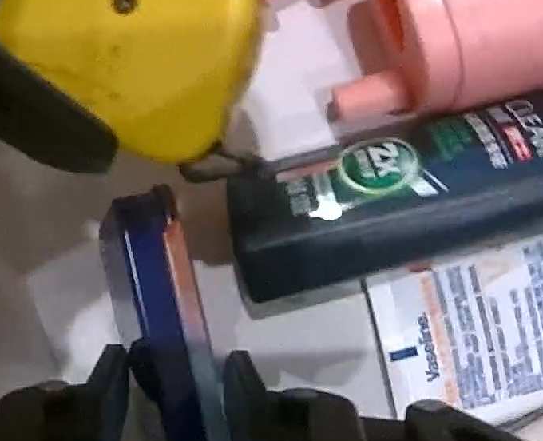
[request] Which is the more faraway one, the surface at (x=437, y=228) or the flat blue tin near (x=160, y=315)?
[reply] The surface at (x=437, y=228).
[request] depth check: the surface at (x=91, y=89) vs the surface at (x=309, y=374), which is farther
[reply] The surface at (x=309, y=374).
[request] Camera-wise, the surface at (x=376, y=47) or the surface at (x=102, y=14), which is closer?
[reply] The surface at (x=102, y=14).
